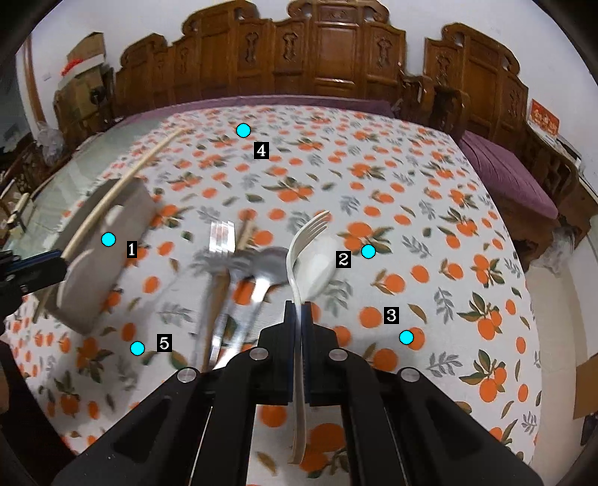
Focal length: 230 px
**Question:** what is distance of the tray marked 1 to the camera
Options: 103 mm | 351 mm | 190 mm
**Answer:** 190 mm

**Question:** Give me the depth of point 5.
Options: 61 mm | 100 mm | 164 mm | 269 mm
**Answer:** 164 mm

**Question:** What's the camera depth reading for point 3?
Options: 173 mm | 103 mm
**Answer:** 173 mm

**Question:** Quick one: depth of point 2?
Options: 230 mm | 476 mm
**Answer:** 230 mm

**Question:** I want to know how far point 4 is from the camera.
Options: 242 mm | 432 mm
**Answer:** 432 mm

